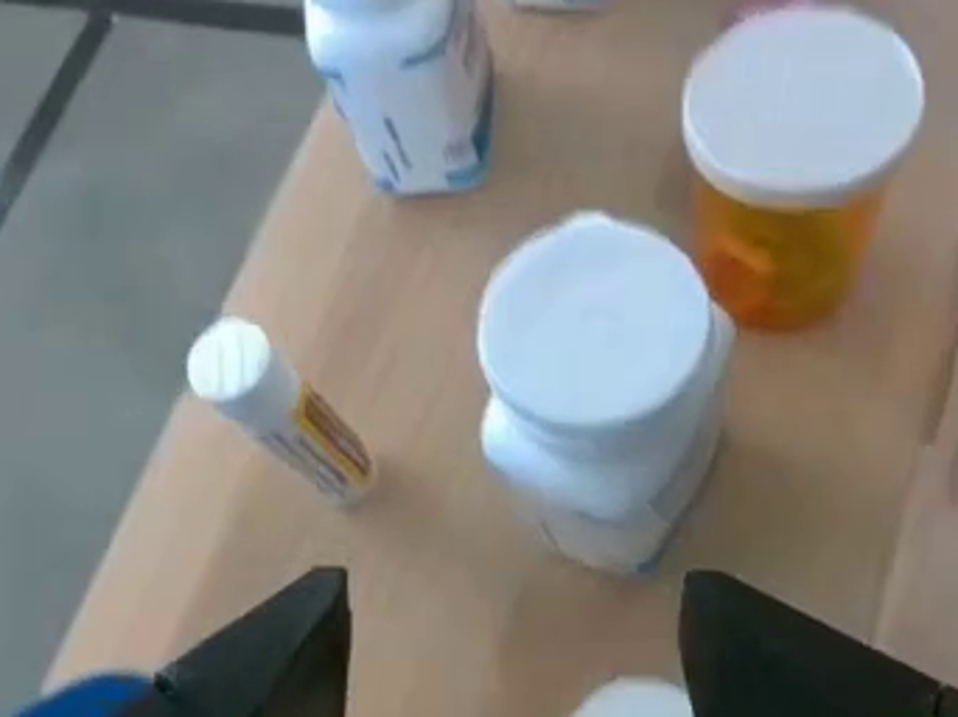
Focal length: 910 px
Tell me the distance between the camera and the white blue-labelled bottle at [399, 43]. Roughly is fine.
About 0.23 meters.
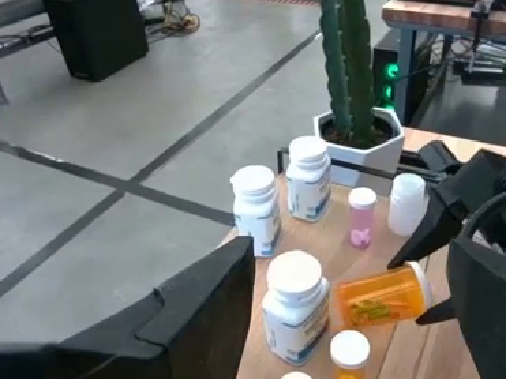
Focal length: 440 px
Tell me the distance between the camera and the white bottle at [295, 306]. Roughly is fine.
About 0.31 meters.
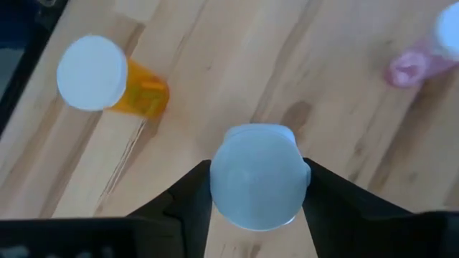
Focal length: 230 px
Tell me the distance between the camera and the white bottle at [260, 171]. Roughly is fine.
About 0.09 meters.
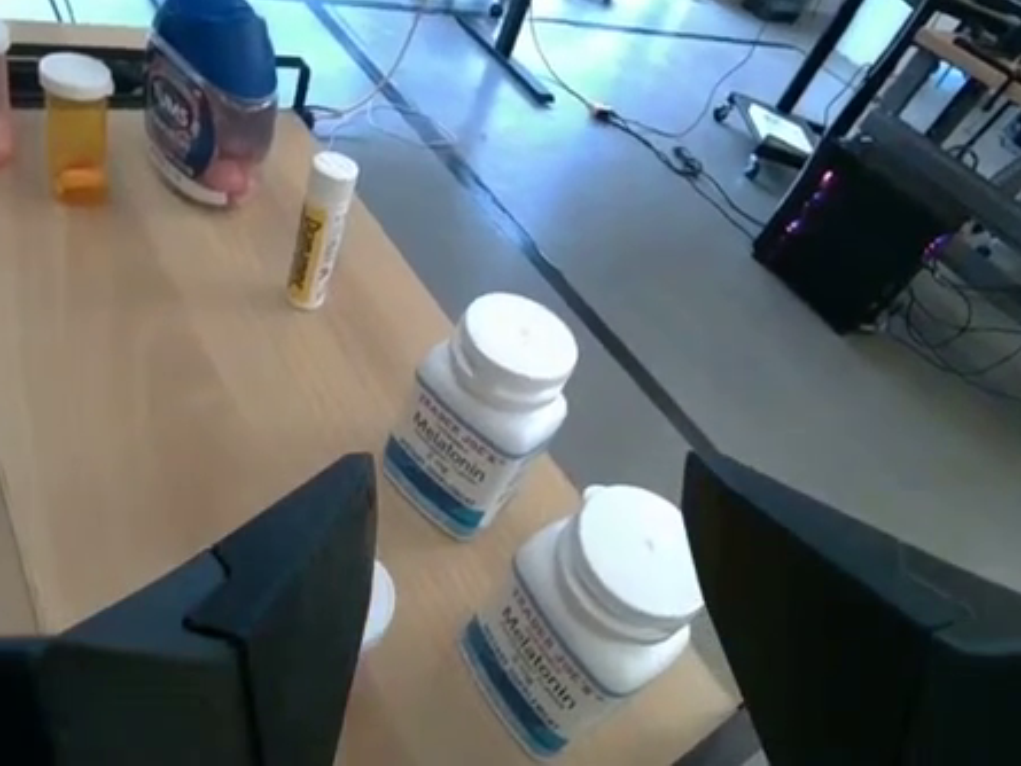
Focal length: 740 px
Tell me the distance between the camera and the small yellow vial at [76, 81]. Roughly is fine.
About 0.30 meters.
